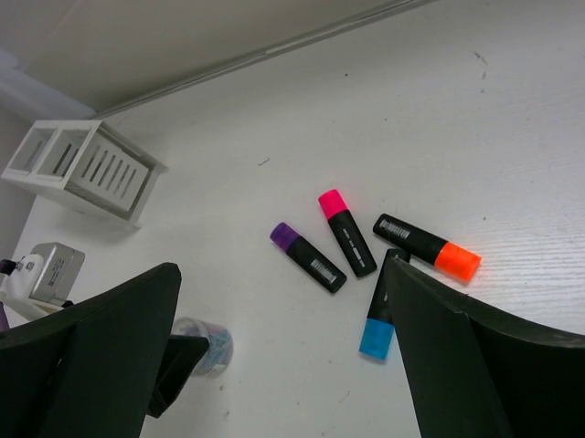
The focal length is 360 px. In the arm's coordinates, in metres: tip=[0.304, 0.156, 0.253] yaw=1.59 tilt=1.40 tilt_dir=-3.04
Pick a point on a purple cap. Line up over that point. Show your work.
Purple cap: pixel (283, 234)
Going straight down, the gripper lands at: (400, 351)
Error right in the picture ≈ -0.108 m
Error up in the picture ≈ 0.134 m
Picture right, in the arm's axes = (cos(yaw), sin(yaw)) = (cos(1.59), sin(1.59)) = (-0.019, 1.000)
Picture up, in the arm's axes = (-sin(yaw), cos(yaw)) = (-1.000, -0.019)
Move = error right × picture right + error up × picture up = -0.108 × (-0.019, 1.000) + 0.134 × (-1.000, -0.019) = (-0.132, -0.111) m
New position = tip + move = (0.304, 0.156) + (-0.132, -0.111) = (0.172, 0.045) m
Length of the move = √((-0.132)² + (-0.111)²) = 0.172 m
Lined up before the move (within 0.02 m)? 0.172 ≥ 0.02, so no
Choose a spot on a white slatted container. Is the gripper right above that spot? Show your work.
White slatted container: pixel (78, 163)
Going straight down, the gripper lands at: (400, 351)
Error right in the picture ≈ -0.346 m
Error up in the picture ≈ 0.239 m
Picture right, in the arm's axes = (cos(yaw), sin(yaw)) = (cos(1.59), sin(1.59)) = (-0.019, 1.000)
Picture up, in the arm's axes = (-sin(yaw), cos(yaw)) = (-1.000, -0.019)
Move = error right × picture right + error up × picture up = -0.346 × (-0.019, 1.000) + 0.239 × (-1.000, -0.019) = (-0.232, -0.351) m
New position = tip + move = (0.304, 0.156) + (-0.232, -0.351) = (0.072, -0.195) m
Length of the move = √((-0.232)² + (-0.351)²) = 0.421 m
Lined up (within 0.02 m)? 0.421 ≥ 0.02, so no
